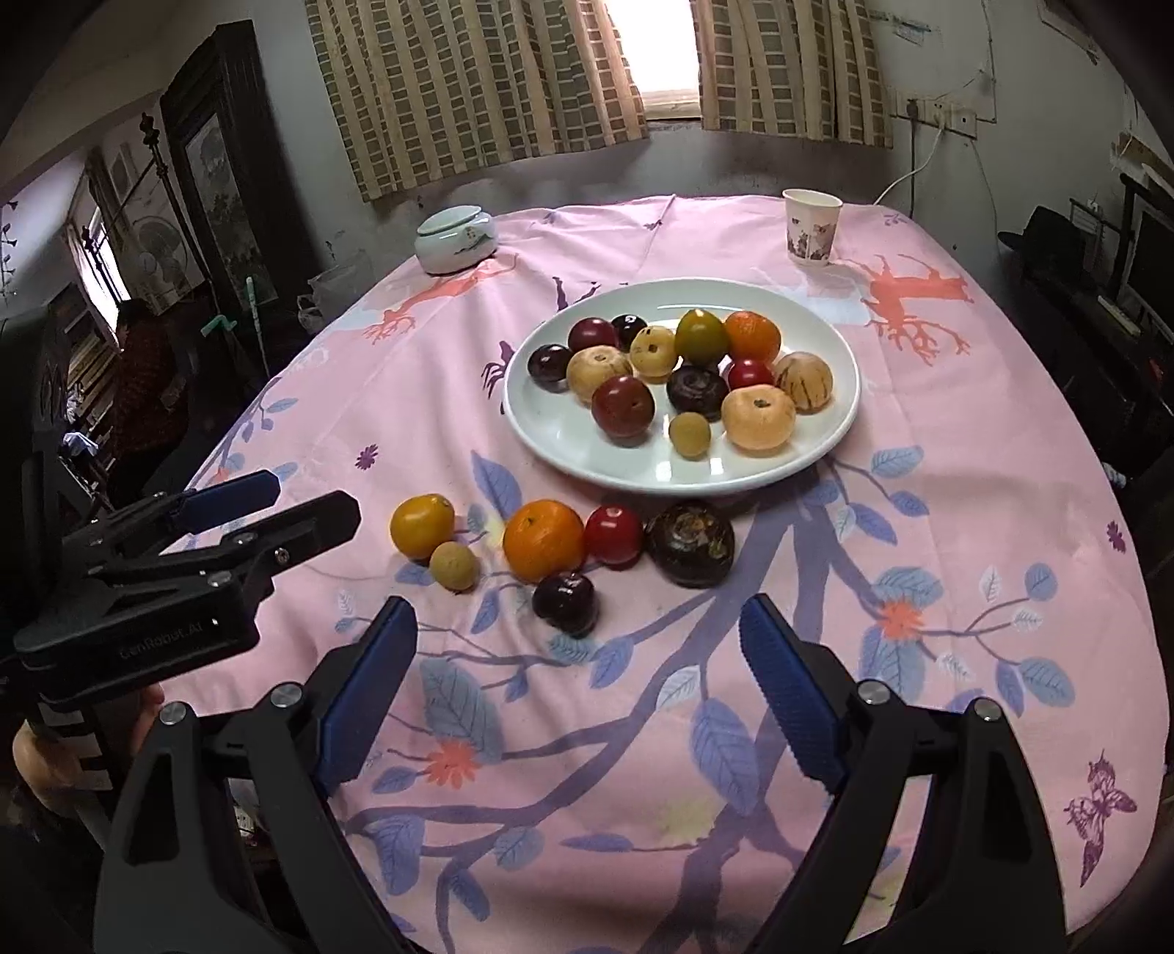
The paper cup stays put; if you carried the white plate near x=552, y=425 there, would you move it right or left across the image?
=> right
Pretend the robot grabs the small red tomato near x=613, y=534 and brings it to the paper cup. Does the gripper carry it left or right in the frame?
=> right
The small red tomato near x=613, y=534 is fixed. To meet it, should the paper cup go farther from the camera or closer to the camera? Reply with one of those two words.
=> closer
